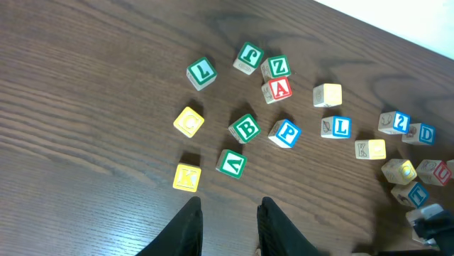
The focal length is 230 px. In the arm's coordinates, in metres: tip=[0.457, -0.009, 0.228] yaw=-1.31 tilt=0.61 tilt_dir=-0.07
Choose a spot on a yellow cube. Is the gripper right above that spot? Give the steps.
Yellow cube: pixel (188, 121)
Spot straight below the gripper: (192, 172)
Offset right in the picture ≈ -0.006 m
Offset up in the picture ≈ 0.064 m
Picture right, in the arm's axes = (cos(yaw), sin(yaw)) = (cos(-1.31), sin(-1.31)) = (0.258, -0.966)
Picture up, in the arm's axes = (-sin(yaw), cos(yaw)) = (0.966, 0.258)
Move = offset right × picture right + offset up × picture up = -0.006 × (0.258, -0.966) + 0.064 × (0.966, 0.258) = (0.060, 0.022) m
Target = tip + move = (0.457, -0.009) + (0.060, 0.022) = (0.517, 0.013) m
Length of the move = √(0.060² + 0.022²) = 0.064 m
Lined up (within 0.02 m)? 0.064 ≥ 0.02, so no
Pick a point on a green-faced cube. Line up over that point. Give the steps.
Green-faced cube: pixel (201, 71)
Spot straight below the gripper: (192, 172)
Offset right in the picture ≈ 0.008 m
Offset up in the picture ≈ 0.130 m
Picture right, in the arm's axes = (cos(yaw), sin(yaw)) = (cos(-1.31), sin(-1.31)) = (0.258, -0.966)
Picture up, in the arm's axes = (-sin(yaw), cos(yaw)) = (0.966, 0.258)
Move = offset right × picture right + offset up × picture up = 0.008 × (0.258, -0.966) + 0.130 × (0.966, 0.258) = (0.128, 0.026) m
Target = tip + move = (0.457, -0.009) + (0.128, 0.026) = (0.585, 0.017) m
Length of the move = √(0.128² + 0.026²) = 0.131 m
Lined up before the move (within 0.02 m)? 0.131 ≥ 0.02, so no
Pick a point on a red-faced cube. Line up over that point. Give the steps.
Red-faced cube: pixel (277, 89)
Spot straight below the gripper: (192, 172)
Offset right in the picture ≈ 0.115 m
Offset up in the picture ≈ 0.114 m
Picture right, in the arm's axes = (cos(yaw), sin(yaw)) = (cos(-1.31), sin(-1.31)) = (0.258, -0.966)
Picture up, in the arm's axes = (-sin(yaw), cos(yaw)) = (0.966, 0.258)
Move = offset right × picture right + offset up × picture up = 0.115 × (0.258, -0.966) + 0.114 × (0.966, 0.258) = (0.140, -0.082) m
Target = tip + move = (0.457, -0.009) + (0.140, -0.082) = (0.597, -0.091) m
Length of the move = √(0.140² + (-0.082)²) = 0.162 m
Lined up before the move (within 0.02 m)? 0.162 ≥ 0.02, so no
